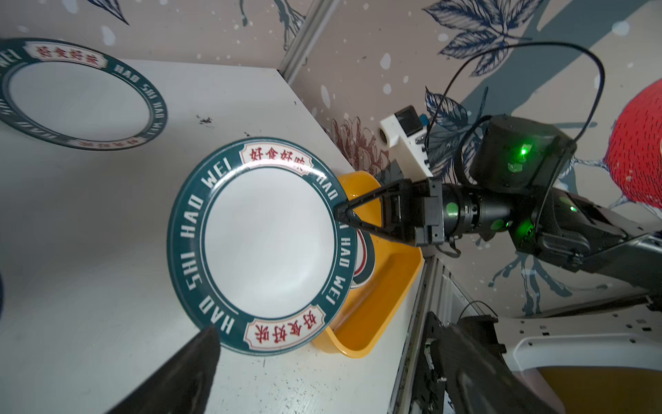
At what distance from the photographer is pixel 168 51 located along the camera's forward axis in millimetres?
459

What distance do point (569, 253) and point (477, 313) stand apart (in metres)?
0.602

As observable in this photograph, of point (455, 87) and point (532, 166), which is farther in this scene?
point (455, 87)

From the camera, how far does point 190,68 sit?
0.483m

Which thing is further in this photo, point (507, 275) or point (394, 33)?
point (507, 275)

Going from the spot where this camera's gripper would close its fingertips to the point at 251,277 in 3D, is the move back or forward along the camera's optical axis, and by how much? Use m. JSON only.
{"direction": "forward", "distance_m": 0.107}

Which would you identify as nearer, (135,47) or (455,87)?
(135,47)

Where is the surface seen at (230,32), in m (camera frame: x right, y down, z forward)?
(-0.225, -0.359, 0.528)

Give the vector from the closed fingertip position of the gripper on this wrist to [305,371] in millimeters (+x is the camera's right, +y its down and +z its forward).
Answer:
(-33, 171, 233)

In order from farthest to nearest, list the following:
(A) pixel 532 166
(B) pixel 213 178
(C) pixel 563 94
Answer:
(C) pixel 563 94
(A) pixel 532 166
(B) pixel 213 178

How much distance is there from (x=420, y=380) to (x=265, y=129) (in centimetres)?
57.3

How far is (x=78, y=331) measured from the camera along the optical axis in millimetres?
218

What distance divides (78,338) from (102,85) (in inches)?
12.75

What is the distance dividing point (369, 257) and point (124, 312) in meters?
0.381

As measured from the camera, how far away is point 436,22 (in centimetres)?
52.5

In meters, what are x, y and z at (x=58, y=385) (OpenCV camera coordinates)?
(-0.230, 0.146, 0.197)

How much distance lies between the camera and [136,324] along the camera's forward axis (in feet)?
0.800

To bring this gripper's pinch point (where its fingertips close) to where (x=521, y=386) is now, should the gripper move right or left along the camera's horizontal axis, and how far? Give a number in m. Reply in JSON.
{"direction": "right", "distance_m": 0.054}

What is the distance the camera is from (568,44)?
43.7cm

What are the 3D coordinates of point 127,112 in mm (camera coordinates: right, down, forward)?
(-305, -126, 350)

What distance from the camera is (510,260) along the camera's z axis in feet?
2.104

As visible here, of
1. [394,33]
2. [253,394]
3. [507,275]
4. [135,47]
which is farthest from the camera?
[507,275]

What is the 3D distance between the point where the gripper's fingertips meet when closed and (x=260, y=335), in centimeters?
12.0

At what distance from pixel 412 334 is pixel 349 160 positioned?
0.492 m

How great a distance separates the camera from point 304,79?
747 millimetres

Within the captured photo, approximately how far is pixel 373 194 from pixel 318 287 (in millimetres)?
110

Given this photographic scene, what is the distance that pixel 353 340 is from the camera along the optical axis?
35.0cm
